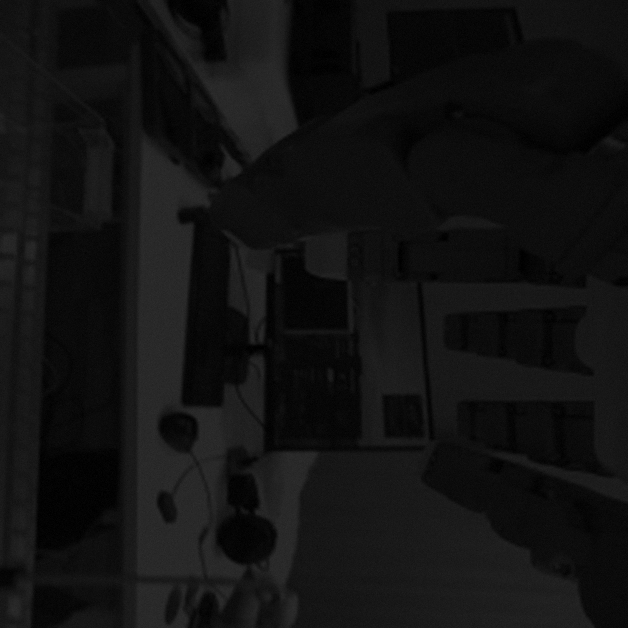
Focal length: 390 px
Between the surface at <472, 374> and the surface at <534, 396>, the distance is 0.34 m.
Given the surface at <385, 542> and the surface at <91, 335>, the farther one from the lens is the surface at <385, 542>.
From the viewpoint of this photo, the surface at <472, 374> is 2.70 m away.
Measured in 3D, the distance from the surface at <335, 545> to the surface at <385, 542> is 0.24 m.
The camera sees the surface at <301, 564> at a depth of 2.39 m.
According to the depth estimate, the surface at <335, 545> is 2.37 m from the camera.
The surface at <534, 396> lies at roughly 2.63 m from the camera.
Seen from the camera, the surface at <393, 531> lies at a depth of 2.34 m.
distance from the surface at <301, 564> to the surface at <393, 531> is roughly 0.50 m
